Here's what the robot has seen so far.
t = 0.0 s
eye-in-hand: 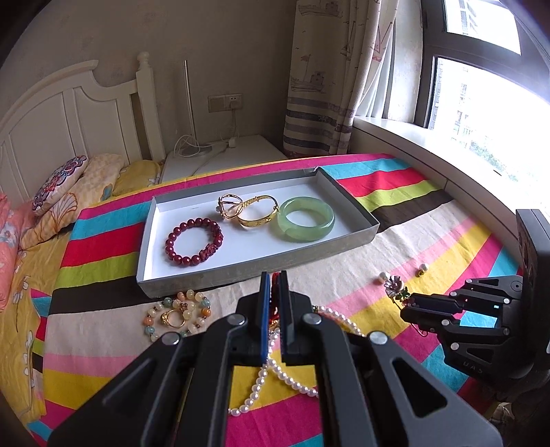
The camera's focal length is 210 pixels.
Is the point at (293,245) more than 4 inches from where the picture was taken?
Yes

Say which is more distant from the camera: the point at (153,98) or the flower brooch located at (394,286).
I think the point at (153,98).

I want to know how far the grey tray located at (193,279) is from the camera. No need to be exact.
Depth: 8 inches.

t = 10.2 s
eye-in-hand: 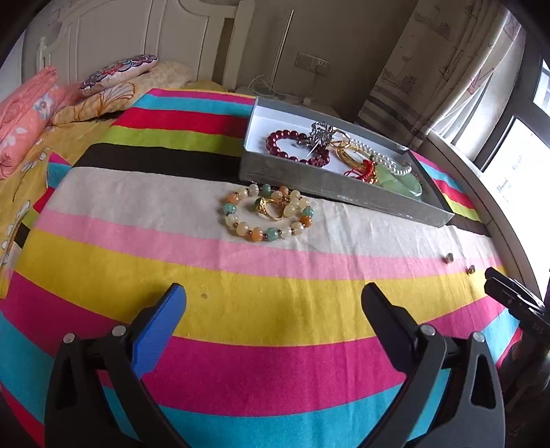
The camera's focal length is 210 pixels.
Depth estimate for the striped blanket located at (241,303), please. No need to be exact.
It's 5 inches away.

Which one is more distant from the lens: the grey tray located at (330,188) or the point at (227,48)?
My answer is the point at (227,48).

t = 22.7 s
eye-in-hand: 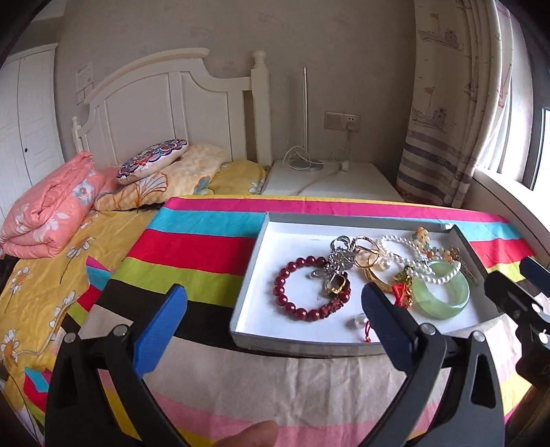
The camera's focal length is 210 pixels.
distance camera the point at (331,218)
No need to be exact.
That's 10 inches.

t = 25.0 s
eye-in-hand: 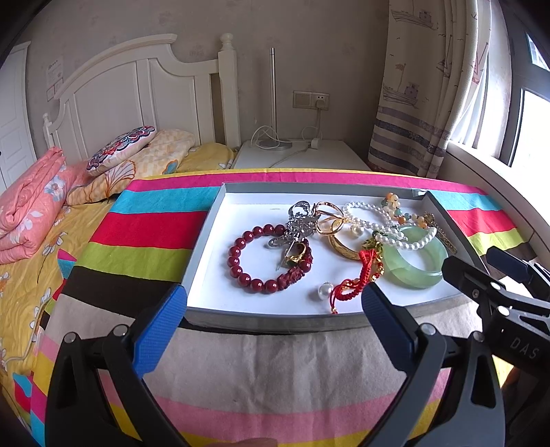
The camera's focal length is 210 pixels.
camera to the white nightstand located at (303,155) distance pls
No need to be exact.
31 inches from the camera.

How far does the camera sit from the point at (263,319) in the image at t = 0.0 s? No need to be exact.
3 inches, roughly.

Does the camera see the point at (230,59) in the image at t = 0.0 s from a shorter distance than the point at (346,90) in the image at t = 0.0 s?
No

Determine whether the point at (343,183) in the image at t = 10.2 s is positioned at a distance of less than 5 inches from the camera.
No

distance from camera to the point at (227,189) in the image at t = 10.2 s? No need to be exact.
Its depth is about 7 inches.

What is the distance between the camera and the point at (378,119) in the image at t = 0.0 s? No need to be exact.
Roughly 25 inches from the viewpoint.

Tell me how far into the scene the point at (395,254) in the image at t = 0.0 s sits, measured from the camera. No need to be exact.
Maybe 10 inches.

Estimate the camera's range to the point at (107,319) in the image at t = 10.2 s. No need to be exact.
I'd estimate 3 inches.

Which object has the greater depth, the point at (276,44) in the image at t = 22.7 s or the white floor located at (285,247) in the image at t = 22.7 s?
My answer is the point at (276,44) in the image at t = 22.7 s.

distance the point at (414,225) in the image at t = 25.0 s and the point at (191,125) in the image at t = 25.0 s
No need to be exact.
About 40 inches apart.

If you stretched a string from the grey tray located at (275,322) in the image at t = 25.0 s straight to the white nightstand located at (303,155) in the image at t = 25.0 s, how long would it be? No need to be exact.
Roughly 30 inches in a straight line.

